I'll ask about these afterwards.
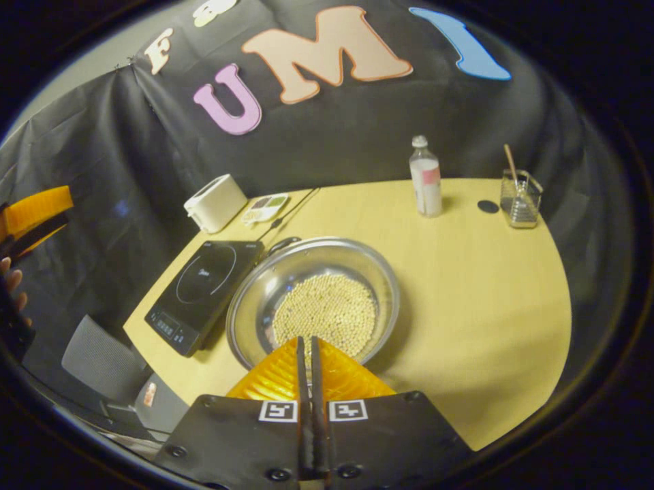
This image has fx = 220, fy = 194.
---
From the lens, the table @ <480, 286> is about 29.1 cm away.
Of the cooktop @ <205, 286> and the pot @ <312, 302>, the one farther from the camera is the cooktop.
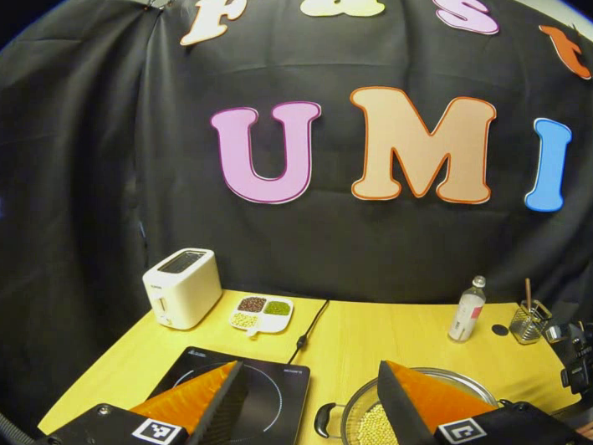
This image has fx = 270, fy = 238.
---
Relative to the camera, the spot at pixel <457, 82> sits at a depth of 45.4 cm.
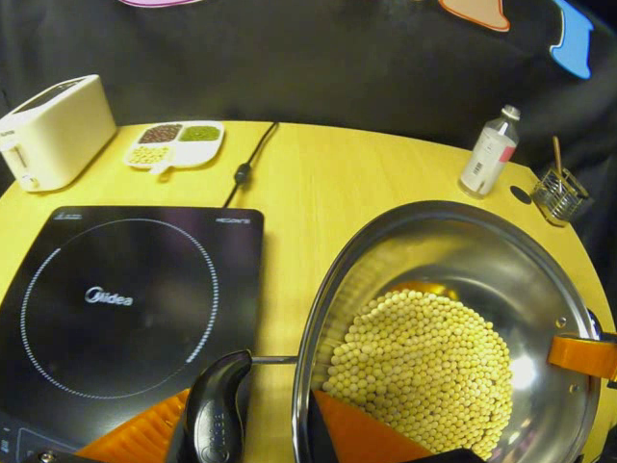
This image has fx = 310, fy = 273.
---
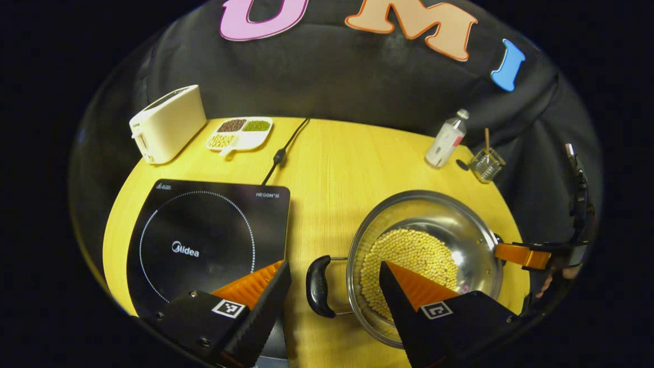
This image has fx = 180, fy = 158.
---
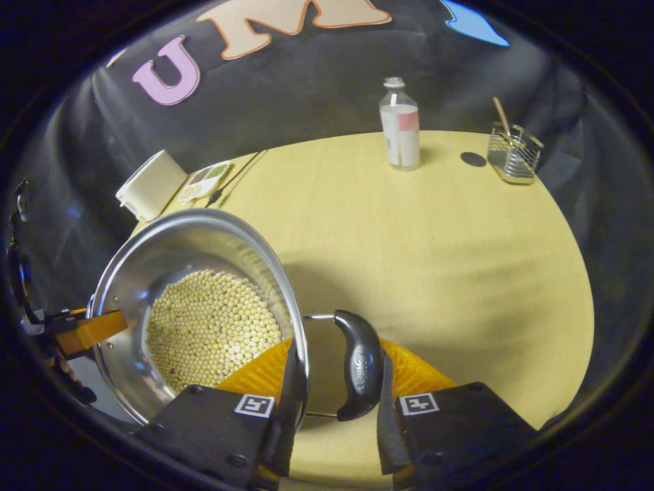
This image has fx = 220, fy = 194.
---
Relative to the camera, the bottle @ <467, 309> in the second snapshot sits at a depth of 45.4 cm.
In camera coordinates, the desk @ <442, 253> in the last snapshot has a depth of 21.0 cm.
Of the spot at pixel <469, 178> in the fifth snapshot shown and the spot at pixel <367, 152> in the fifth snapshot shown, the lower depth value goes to the spot at pixel <469, 178> in the fifth snapshot shown.
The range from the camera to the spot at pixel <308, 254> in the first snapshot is 36.7 cm.
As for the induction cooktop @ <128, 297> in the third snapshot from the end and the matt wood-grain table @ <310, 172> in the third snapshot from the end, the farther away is the matt wood-grain table.
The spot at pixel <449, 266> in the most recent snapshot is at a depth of 19.9 cm.
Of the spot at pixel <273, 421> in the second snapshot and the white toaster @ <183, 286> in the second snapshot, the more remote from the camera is the white toaster @ <183, 286> in the second snapshot.
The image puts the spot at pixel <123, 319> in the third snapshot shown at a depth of 20.3 cm.
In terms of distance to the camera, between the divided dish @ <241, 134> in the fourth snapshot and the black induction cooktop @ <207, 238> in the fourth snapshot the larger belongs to the divided dish.
